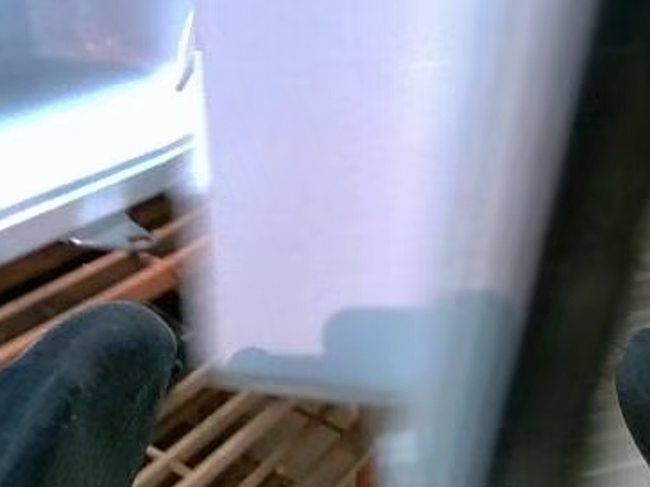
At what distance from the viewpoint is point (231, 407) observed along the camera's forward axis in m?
0.579

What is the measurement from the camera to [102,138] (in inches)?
19.65

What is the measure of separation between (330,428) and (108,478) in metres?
0.718

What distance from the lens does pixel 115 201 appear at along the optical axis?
18.34 inches

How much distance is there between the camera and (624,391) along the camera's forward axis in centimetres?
9.9

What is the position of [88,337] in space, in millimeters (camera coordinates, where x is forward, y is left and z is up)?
(81, 26, -11)

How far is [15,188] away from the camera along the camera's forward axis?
0.428 meters

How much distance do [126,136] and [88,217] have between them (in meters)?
0.077

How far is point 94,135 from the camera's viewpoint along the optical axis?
0.504 meters

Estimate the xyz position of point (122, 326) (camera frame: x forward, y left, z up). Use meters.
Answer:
(0.087, 0.024, -0.010)

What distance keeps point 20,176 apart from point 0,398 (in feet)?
1.335

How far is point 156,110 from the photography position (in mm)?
549

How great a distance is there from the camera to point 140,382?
3.54 inches

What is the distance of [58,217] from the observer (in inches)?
17.08

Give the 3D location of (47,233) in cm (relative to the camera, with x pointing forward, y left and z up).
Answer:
(43.1, 16.3, 0.5)
